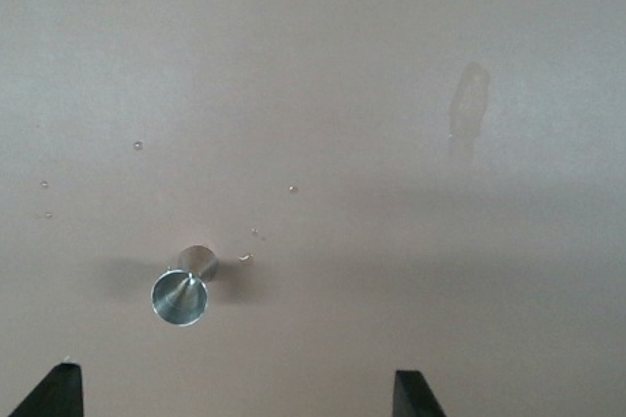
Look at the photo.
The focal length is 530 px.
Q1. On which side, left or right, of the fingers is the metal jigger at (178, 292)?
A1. left

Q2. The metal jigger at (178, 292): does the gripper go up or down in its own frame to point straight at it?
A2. down

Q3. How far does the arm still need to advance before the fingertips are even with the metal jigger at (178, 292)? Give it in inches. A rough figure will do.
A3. 11

